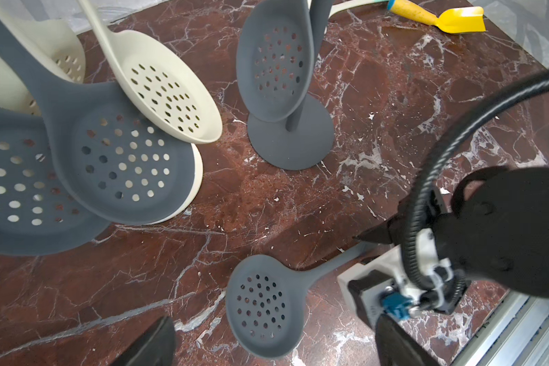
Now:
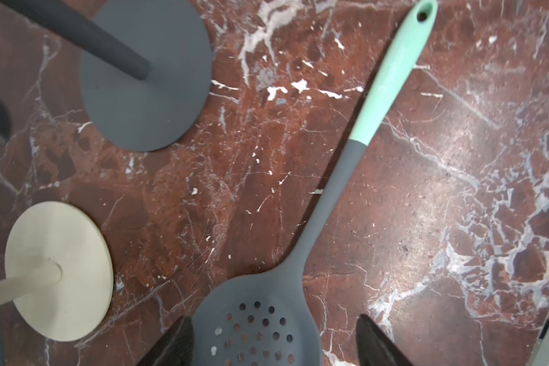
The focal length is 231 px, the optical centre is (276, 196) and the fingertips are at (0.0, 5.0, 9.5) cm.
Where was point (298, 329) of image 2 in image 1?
[290, 316]
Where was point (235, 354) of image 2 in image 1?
[251, 298]
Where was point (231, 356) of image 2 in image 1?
[249, 299]
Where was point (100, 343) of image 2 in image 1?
[138, 237]
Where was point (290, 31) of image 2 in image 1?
[368, 172]
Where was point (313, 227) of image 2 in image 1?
[328, 266]
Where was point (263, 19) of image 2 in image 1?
[359, 158]
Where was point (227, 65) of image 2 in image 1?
[332, 160]
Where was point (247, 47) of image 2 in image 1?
[346, 162]
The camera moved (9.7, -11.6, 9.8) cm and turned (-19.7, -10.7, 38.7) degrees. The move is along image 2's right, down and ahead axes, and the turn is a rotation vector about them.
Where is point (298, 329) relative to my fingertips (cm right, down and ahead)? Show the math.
Match in image 1: (290, 316)
Lens distortion: small
With the camera's turn undone = (290, 316) rotated by (19.7, 10.7, -38.7) degrees = (373, 190)
Parallax in y = 190 − 329 = -139 px
Pixels from centre = 190 − 196 = -6 px
Depth = (focal length × move down − pixels from centre × move ahead) ÷ parallax = (231 × (-11.6) − (-6) × 9.8) ÷ (-139) = (-2679.6 − (-58.8)) ÷ (-139) = -2620.8 ÷ (-139) = 18.9 cm
Right of the camera ≈ 1.8 cm
Down from the camera ≈ 10.2 cm
Offset = (right, down, depth) − fingertips = (1.8, 10.2, 18.9) − (0.0, 5.0, 9.5) = (1.8, 5.2, 9.4) cm
Would closing now pinch that exact spot? no
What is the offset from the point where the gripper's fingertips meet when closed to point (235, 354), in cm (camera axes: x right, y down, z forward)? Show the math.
Match in image 1: (251, 298)
Lens distortion: small
With the camera's turn undone = (251, 298) rotated by (19.7, 10.7, -38.7) degrees = (332, 199)
Parallax in y = 199 − 354 = -155 px
Pixels from centre = 199 − 196 = 3 px
Depth = (focal length × move down − pixels from centre × move ahead) ÷ parallax = (231 × (-11.6) − 3 × 9.8) ÷ (-155) = (-2679.6 − 29.4) ÷ (-155) = -2709 ÷ (-155) = 17.5 cm
Right of the camera ≈ -3.2 cm
Down from the camera ≈ 11.1 cm
Offset = (right, down, depth) − fingertips = (-3.2, 11.1, 17.5) − (0.0, 5.0, 9.5) = (-3.2, 6.1, 8.0) cm
Would closing now pinch that exact spot? no
